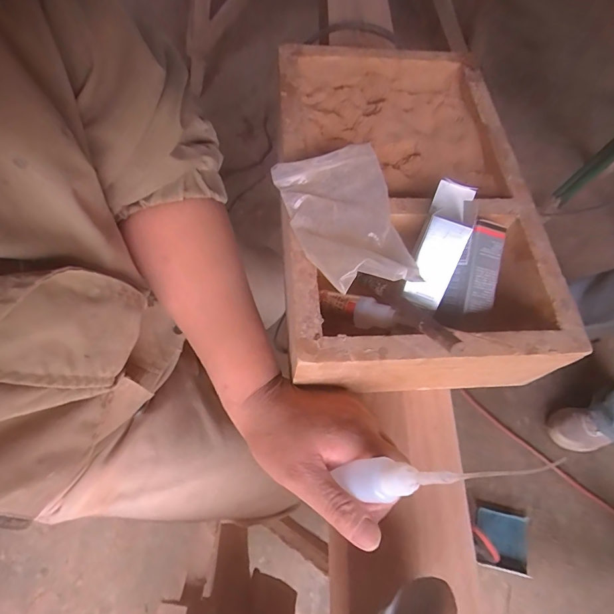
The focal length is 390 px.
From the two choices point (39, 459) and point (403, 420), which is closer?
point (39, 459)

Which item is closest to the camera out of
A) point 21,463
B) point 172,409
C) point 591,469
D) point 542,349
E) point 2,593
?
point 21,463

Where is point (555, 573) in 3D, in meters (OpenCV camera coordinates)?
(0.529, 0.567, 0.838)

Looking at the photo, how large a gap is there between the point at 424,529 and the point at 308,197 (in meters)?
0.234

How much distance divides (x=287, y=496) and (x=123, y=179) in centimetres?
38.7

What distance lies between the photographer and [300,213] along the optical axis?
0.264 metres

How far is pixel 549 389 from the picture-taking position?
993mm

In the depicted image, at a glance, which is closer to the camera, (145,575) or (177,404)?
(177,404)

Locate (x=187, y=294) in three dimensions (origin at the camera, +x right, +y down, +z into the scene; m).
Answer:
(-0.078, -0.009, 0.258)

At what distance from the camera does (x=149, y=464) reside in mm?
388

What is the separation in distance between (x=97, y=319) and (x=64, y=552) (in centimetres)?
81.4

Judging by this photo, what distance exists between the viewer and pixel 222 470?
41.8 cm

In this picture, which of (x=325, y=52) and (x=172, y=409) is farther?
(x=172, y=409)

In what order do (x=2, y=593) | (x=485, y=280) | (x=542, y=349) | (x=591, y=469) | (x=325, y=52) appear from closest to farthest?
(x=542, y=349)
(x=485, y=280)
(x=325, y=52)
(x=2, y=593)
(x=591, y=469)

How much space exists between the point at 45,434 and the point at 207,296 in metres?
0.118

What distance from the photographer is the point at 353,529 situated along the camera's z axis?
0.706 ft

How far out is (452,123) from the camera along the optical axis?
351 millimetres

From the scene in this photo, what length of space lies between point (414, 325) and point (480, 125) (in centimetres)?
20.2

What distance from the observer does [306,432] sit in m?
0.234

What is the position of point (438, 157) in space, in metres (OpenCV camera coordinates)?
(0.114, -0.129, 0.339)

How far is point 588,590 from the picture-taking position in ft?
2.723

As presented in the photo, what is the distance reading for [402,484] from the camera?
20.3 cm

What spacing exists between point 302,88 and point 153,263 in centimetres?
19.8
